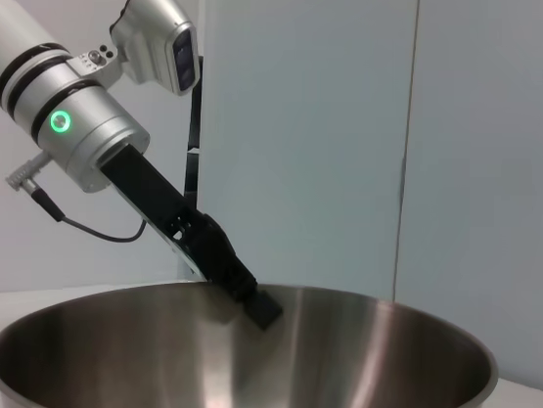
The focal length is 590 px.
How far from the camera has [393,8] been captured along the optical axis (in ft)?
2.127

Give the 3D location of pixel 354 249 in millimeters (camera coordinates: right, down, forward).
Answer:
(98, 54, 693)

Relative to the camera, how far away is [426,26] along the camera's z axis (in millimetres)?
617

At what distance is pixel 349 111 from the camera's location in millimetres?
696

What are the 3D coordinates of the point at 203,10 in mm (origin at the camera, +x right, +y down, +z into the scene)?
(-101, -290, 901)

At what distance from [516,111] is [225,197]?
448 millimetres

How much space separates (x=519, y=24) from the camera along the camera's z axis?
542 millimetres

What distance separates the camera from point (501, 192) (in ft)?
1.828

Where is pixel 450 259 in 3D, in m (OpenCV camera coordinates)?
(0.182, 0.057, 0.598)

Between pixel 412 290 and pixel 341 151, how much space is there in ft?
0.606

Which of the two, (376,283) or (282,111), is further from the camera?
(282,111)

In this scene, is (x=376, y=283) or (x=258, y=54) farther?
(x=258, y=54)

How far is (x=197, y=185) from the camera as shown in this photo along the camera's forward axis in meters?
0.928

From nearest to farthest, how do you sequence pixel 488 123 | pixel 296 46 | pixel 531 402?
pixel 531 402 → pixel 488 123 → pixel 296 46

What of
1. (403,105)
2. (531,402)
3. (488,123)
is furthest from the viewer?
(403,105)

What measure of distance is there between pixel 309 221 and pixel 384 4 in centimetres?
27.0

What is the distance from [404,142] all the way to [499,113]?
10.9cm

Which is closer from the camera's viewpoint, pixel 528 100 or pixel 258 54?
pixel 528 100

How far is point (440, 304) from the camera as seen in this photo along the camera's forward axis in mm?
608

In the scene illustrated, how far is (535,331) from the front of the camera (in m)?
0.534

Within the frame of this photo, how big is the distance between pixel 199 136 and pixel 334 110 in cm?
27.9

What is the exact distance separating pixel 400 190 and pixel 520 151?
0.137 metres

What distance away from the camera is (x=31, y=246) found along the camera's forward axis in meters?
0.783
